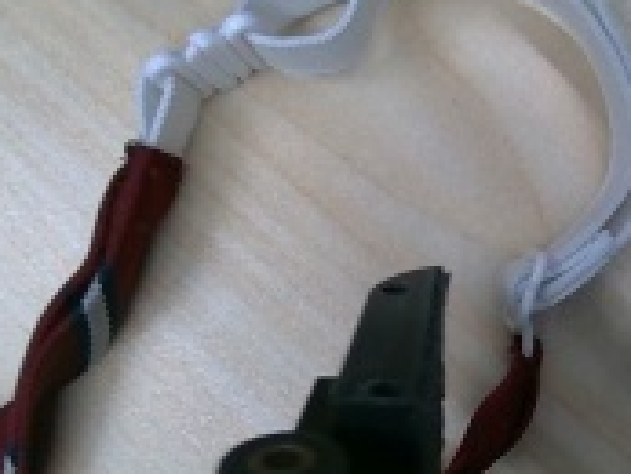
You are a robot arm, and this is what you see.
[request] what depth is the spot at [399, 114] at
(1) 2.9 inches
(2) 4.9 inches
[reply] (2)
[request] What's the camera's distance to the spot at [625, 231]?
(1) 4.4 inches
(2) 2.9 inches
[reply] (1)
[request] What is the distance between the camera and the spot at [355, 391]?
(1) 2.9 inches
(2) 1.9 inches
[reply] (1)
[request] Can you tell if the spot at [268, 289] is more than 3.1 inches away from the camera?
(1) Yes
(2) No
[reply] (1)
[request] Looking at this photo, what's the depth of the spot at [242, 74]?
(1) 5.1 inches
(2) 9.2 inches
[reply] (1)
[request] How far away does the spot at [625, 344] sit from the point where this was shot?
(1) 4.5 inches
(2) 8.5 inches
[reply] (1)
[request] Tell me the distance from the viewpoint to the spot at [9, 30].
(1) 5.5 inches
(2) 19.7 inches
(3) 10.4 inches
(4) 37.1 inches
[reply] (1)
